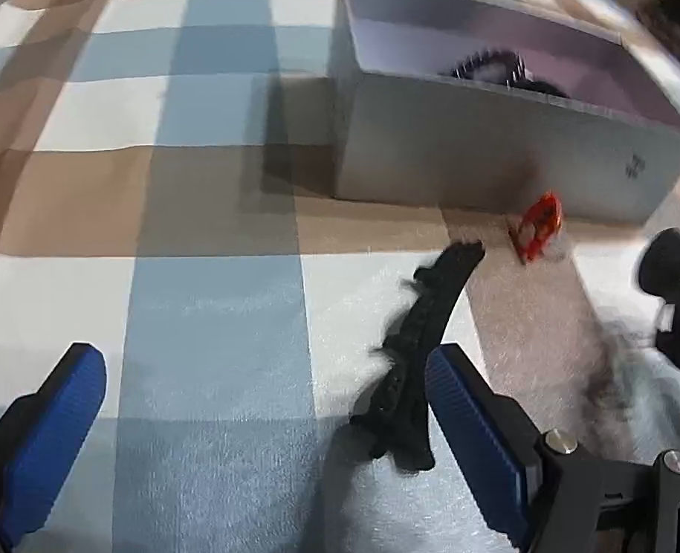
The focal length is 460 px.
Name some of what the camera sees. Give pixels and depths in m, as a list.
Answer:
- long black clip (414, 355): 0.155 m
- checked cloth (191, 207): 0.179 m
- box (451, 154): 0.173 m

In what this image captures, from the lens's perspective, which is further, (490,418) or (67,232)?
(67,232)

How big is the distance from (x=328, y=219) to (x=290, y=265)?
0.028 meters

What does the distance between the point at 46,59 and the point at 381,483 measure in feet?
0.979

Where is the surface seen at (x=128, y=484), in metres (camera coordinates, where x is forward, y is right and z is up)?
(0.119, -0.061, -0.066)

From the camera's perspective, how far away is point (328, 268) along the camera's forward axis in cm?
17.3

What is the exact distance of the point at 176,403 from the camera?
13.6cm

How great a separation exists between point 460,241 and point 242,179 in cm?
9.7

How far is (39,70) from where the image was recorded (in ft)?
0.710

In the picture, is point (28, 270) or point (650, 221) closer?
point (28, 270)

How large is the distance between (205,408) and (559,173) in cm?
17.0

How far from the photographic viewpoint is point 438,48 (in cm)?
22.8

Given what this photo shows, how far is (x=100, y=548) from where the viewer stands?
0.106 m

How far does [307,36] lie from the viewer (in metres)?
0.267

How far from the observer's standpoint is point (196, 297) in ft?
0.518

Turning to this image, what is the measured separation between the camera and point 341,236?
18.2 centimetres

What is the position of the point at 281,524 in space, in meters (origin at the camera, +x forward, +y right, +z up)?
(0.122, -0.015, -0.075)

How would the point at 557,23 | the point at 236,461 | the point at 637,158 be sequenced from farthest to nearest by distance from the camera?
the point at 557,23 > the point at 637,158 > the point at 236,461
